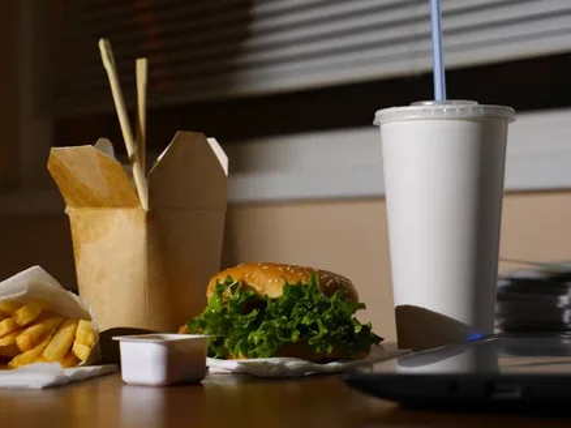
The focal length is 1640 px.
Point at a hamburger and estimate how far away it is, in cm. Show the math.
Location: (282, 315)
Edge pixels: (190, 320), (370, 325)
Apparent size = √((370 - 190)² + (325 - 320)²) = 180 px
Actual size ≈ 11.7 cm
Distance from the camera = focal length × actual size / apparent size = 1640 × 11.7 / 180 = 106.6 cm
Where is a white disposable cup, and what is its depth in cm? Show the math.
Location: (445, 215)
Edge pixels: (442, 343), (447, 101)
Apparent size = √((447 - 442)² + (343 - 101)²) = 242 px
Actual size ≈ 16.7 cm
Distance from the camera = focal length × actual size / apparent size = 1640 × 16.7 / 242 = 113.2 cm
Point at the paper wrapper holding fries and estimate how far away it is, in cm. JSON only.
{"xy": [5, 332], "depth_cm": 109.3}
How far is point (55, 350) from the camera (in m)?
1.089
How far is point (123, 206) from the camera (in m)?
1.160
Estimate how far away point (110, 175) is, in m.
1.151
